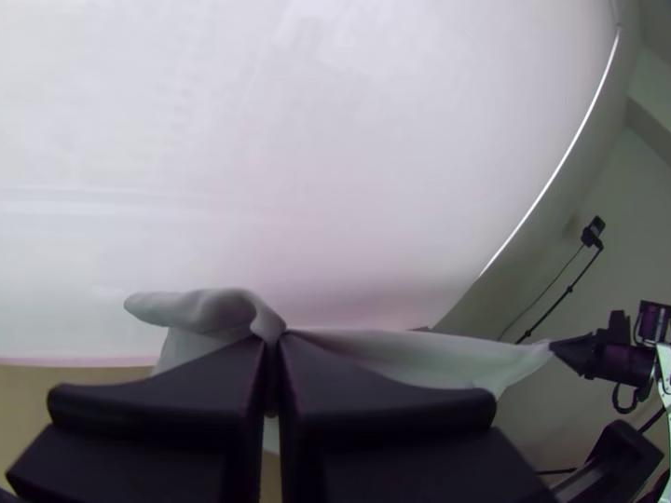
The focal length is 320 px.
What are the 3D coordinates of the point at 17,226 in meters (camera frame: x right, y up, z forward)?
(-0.304, 0.026, 0.197)

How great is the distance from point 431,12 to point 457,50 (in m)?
0.075

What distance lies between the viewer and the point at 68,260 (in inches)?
10.16

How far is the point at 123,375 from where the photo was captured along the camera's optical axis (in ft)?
1.213

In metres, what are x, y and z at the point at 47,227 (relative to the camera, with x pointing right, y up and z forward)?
(-0.278, 0.025, 0.221)

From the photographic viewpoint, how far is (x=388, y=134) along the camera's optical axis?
382 mm

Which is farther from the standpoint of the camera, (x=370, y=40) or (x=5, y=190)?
(x=370, y=40)

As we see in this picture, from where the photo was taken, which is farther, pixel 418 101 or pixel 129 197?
pixel 418 101

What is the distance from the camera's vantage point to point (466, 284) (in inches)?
38.65

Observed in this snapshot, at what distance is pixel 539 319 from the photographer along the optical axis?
1383 millimetres

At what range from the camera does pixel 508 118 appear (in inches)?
19.59

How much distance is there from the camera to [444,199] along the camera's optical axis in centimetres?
55.6

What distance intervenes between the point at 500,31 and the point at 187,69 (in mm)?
434

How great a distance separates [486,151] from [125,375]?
70.7 centimetres

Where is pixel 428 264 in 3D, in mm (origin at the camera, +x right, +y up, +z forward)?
(210, -27, 706)

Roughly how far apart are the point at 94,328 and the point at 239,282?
0.219 m

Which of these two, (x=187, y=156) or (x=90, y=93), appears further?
(x=187, y=156)

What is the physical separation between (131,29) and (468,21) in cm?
38.2

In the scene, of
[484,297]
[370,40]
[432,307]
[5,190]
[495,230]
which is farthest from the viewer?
[484,297]

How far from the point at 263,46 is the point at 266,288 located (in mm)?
335

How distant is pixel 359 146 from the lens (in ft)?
1.220

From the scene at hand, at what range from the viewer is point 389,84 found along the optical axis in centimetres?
32.8

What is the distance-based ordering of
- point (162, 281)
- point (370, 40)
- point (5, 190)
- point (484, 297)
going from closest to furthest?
point (5, 190) → point (370, 40) → point (162, 281) → point (484, 297)
